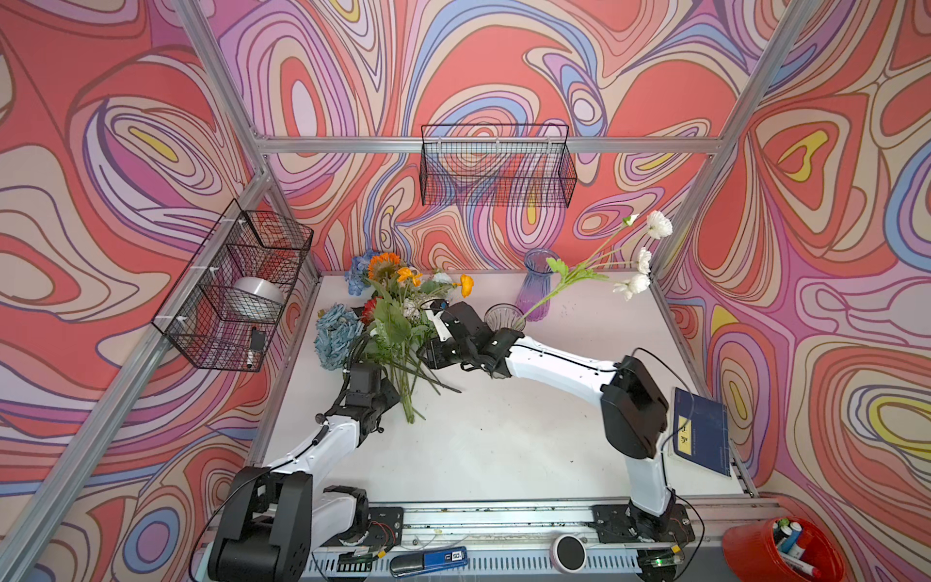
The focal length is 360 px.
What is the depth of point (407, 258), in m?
1.238
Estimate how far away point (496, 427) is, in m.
0.891
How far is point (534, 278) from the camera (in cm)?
97.8
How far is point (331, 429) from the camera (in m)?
0.578
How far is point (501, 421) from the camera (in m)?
0.904
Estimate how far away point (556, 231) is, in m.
1.176
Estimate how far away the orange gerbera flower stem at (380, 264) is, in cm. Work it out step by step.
Edges: (368, 277), (393, 252)
True size ≈ 10.2 cm
Apparent size = sqrt((393 - 368)^2 + (277 - 252)^2) = 35 px
Depth = focal length * true size / apparent size = 360 * 10.2 / 35 = 104.9 cm
